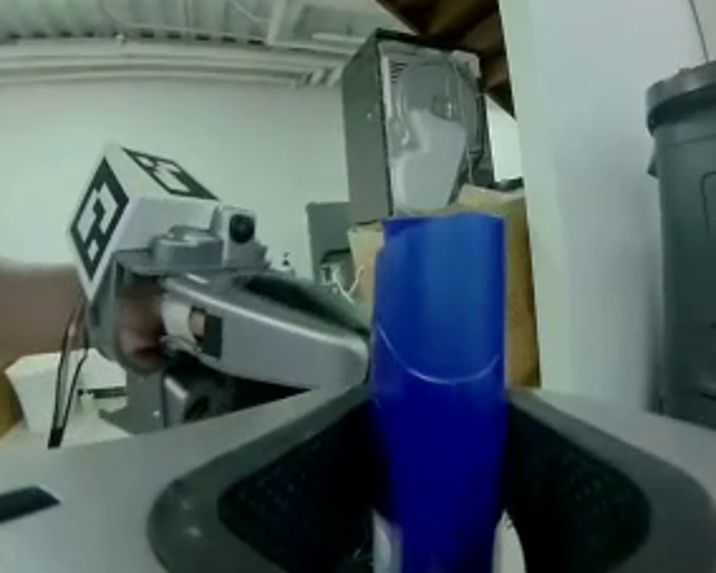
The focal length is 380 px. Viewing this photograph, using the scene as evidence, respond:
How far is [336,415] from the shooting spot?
0.323ft

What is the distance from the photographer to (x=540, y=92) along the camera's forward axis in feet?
2.087

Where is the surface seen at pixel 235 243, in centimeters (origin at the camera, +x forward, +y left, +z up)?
(22.7, 7.3, 2.4)

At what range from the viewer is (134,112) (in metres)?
2.635

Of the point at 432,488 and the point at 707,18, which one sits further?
the point at 707,18

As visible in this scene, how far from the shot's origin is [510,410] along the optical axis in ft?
0.317

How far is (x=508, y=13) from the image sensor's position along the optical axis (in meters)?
0.663

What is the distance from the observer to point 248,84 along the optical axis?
2886mm

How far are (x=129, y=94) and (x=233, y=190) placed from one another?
112.4cm

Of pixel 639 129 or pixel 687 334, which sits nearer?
pixel 687 334

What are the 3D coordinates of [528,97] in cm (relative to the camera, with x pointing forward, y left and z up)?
(66.9, -34.8, 38.8)

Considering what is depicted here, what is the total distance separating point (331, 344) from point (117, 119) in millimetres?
3313

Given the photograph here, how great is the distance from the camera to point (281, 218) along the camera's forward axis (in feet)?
10.220

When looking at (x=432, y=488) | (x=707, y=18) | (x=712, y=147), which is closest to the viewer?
(x=432, y=488)

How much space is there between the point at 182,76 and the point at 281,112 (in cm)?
84.9

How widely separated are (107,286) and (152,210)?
0.139 ft

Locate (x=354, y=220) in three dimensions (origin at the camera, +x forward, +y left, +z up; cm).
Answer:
(190.4, 2.4, 32.5)

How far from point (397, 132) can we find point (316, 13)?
5.087 feet

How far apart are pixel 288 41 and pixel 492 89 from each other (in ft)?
5.015

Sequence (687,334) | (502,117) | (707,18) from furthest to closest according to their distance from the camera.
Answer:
(502,117), (707,18), (687,334)

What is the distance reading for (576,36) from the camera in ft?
2.122

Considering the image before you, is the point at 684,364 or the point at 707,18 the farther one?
the point at 707,18

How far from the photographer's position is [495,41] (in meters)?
1.813
